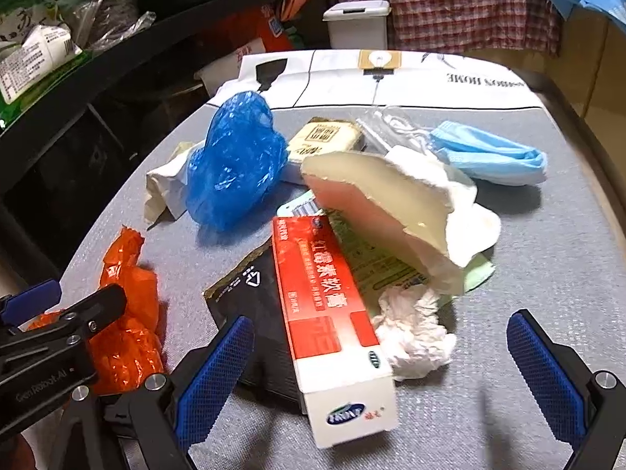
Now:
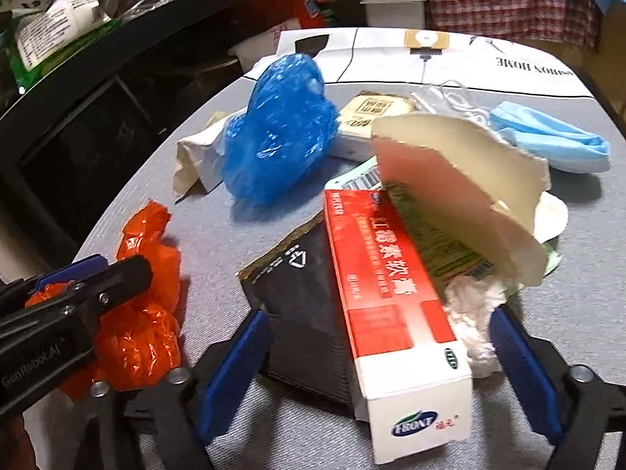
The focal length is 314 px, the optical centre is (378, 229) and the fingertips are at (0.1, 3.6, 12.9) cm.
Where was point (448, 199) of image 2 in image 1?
[371, 224]
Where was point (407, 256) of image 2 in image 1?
[341, 274]
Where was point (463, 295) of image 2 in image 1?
[394, 304]
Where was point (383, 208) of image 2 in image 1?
[323, 232]
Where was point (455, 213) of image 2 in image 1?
[380, 235]
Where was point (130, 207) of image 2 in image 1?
[107, 234]
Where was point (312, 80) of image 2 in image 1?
[262, 115]
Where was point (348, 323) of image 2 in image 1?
[289, 333]
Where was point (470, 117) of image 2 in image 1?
[409, 140]
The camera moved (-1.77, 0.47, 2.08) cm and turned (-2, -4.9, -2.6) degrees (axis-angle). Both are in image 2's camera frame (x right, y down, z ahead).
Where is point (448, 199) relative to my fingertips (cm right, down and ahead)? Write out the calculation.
Match in image 1: (371, 224)
Lens distortion: small
Corrected for the turn = (371, 224) rotated by (2, 4.9, 2.6) degrees = (398, 213)
Parallax in x = 398 - 448 = -50 px
Pixels from centre = 398 - 378 = 20 px
Depth = (focal length * move right - pixels from centre * move ahead) / parallax = (314 * (-1.77) - 20 * 2.08) / (-50) = (-555.78 - 41.6) / (-50) = -597.38 / (-50) = 11.9 cm
Right of the camera = (x - centre x) * depth / focal length = (448 - 378) * 11.9 / 314 = 2.7 cm
Down from the camera = (y - centre y) * depth / focal length = (199 - 229) * 11.9 / 314 = -1.1 cm
Offset = (right, down, depth) - fingertips = (2.7, -1.1, 11.9) - (0.1, 3.6, 12.9) = (2.6, -4.7, -1.0) cm
Between the fingers? no
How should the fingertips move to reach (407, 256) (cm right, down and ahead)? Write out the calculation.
Match in image 1: (341, 274)
Lens distortion: small
Corrected for the turn = (341, 274) rotated by (2, 4.9, 2.6) degrees = (366, 262)
Parallax in x = 366 - 407 = -41 px
Pixels from centre = 366 - 378 = -12 px
Depth = (focal length * move right - pixels from centre * move ahead) / parallax = (314 * (-1.77) - (-12) * 2.08) / (-41) = (-555.78 - (-24.96)) / (-41) = -530.82 / (-41) = 12.9 cm
Right of the camera = (x - centre x) * depth / focal length = (407 - 378) * 12.9 / 314 = 1.2 cm
Down from the camera = (y - centre y) * depth / focal length = (256 - 229) * 12.9 / 314 = 1.1 cm
Offset = (right, down, depth) - fingertips = (1.2, 1.1, 12.9) - (0.1, 3.6, 12.9) = (1.1, -2.5, 0.0) cm
Between the fingers? no
